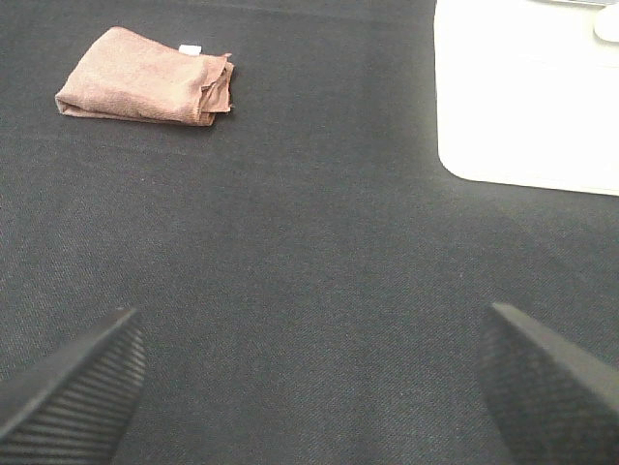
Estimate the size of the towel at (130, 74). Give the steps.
Actual span ≈ 16.6 cm
Edge pixels: (74, 70), (229, 82)
Apparent span = sqrt((229 - 74)^2 + (82 - 70)^2) = 155 px
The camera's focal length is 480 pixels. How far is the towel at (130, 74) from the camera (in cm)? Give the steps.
Depth = focal length * actual span / apparent span = 480 * 16.6 / 155 = 51.4 cm
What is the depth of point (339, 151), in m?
0.505
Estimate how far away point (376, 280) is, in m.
0.408
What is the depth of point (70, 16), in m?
0.647
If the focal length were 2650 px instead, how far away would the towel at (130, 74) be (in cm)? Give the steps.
Depth = focal length * actual span / apparent span = 2650 * 16.6 / 155 = 283.8 cm
